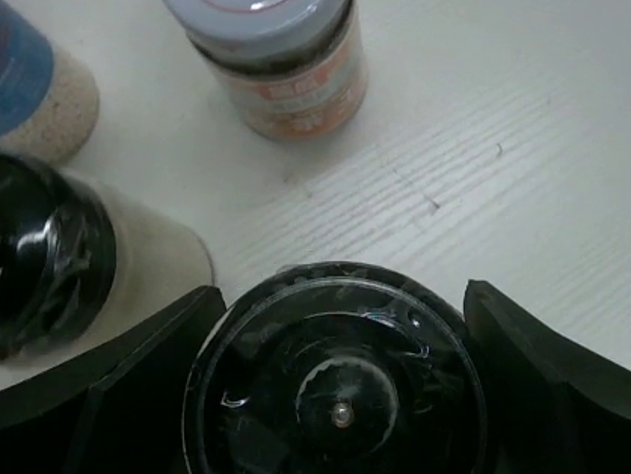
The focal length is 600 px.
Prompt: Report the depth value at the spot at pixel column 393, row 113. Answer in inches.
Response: The depth is 10.5 in.

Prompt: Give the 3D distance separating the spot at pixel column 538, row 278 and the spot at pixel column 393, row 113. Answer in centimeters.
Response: Approximately 9.6 cm.

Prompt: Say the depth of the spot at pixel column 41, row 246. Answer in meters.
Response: Approximately 0.156 m.

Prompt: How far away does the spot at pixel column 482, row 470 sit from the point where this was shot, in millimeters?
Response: It's roughly 105 mm from the lens.

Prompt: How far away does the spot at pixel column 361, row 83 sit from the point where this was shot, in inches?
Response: That's 9.9 in.

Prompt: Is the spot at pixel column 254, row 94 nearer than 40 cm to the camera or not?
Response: yes

